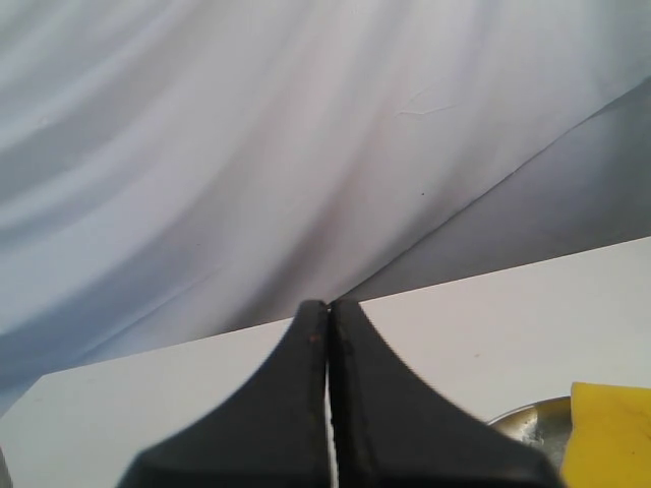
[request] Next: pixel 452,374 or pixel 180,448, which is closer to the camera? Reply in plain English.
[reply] It's pixel 180,448.
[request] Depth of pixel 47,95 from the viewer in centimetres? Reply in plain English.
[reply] I'd say 61.7 cm.
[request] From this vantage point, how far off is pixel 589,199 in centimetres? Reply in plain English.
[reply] Estimated at 71.9 cm.
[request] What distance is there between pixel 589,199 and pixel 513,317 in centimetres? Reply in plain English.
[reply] About 37.6 cm, straight-line.
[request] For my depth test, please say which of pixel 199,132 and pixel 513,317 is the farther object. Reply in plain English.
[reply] The farther one is pixel 199,132.
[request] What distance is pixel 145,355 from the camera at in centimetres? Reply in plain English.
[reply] The depth is 56.1 cm.
